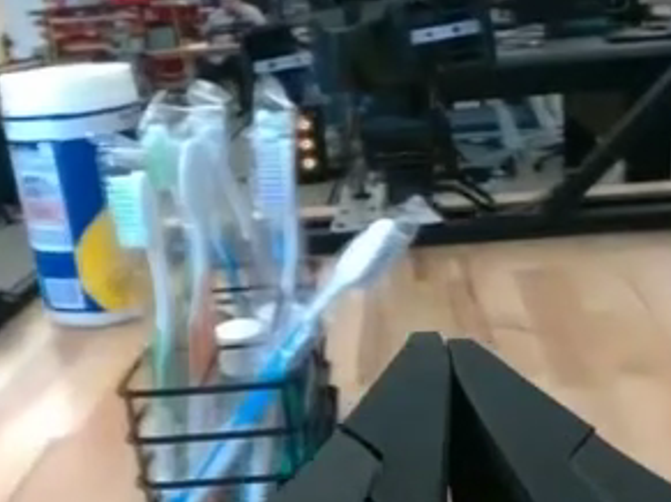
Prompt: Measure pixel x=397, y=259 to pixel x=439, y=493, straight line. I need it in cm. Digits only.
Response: 51.4

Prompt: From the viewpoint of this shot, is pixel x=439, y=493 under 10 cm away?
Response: yes

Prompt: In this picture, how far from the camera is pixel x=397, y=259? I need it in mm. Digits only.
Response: 576

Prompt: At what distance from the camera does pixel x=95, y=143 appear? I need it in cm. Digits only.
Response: 52.1

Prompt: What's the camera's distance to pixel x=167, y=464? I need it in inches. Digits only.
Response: 12.5

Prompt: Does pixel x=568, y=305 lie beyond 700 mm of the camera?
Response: no

